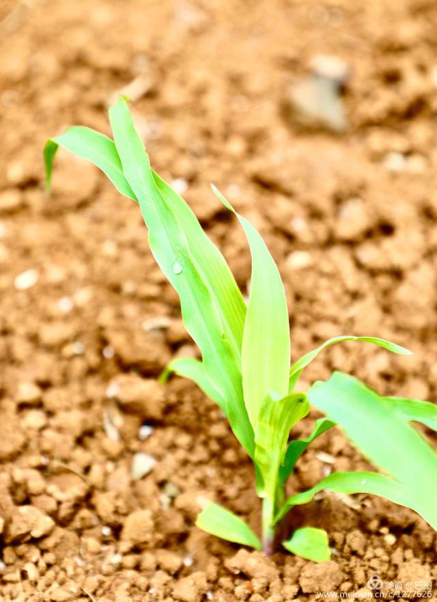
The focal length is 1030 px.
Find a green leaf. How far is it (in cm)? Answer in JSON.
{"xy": [191, 273], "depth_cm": 46.7}
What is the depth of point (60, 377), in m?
0.55
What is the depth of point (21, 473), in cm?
50.7
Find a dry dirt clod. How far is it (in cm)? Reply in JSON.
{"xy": [315, 104], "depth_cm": 63.9}
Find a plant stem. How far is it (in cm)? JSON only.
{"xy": [268, 527], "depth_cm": 48.3}
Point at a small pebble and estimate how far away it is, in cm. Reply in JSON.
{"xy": [330, 67], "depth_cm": 65.4}
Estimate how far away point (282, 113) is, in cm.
64.1
